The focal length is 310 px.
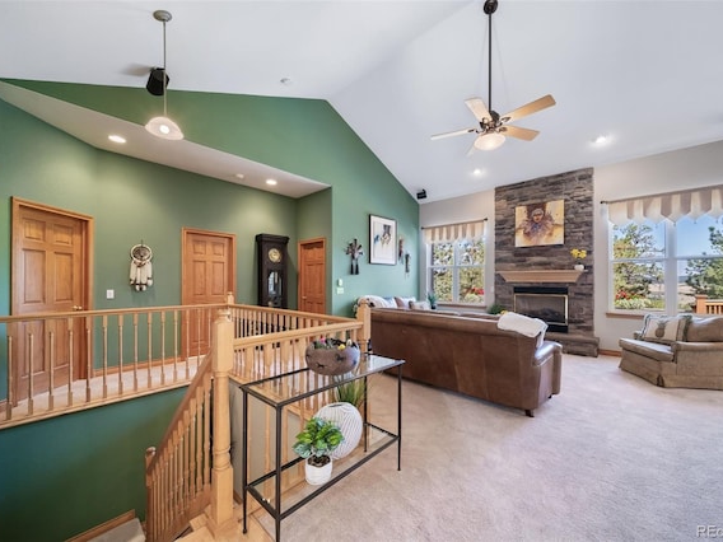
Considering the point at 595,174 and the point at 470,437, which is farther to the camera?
the point at 595,174

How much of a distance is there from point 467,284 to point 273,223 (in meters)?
4.45

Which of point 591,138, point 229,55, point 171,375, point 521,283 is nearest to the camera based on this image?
point 229,55

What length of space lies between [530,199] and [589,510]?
551cm

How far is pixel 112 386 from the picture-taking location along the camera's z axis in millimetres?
3482

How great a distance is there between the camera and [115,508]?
328cm

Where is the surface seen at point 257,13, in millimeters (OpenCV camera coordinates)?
(-862, -2158, 2584)

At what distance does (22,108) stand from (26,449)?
10.7ft

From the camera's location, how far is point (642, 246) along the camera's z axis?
4993 mm

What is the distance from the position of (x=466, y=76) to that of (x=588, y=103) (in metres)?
1.80

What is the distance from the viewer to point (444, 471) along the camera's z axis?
6.86 ft

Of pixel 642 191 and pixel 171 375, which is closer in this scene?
pixel 171 375

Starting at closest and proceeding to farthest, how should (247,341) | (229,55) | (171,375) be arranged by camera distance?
1. (247,341)
2. (229,55)
3. (171,375)

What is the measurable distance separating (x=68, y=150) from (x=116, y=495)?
12.7 ft

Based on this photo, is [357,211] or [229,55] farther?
[357,211]

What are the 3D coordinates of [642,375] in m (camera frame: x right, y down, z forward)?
(3.68, 1.37, 3.86)

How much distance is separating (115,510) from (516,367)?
435cm

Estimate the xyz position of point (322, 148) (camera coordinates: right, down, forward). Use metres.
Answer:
(-0.67, -2.15, 5.36)

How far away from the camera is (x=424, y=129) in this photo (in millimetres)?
5430

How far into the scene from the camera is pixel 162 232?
181 inches

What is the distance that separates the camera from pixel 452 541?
1.54 m

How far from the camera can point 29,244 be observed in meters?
3.35

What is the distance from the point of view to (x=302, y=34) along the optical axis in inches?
119
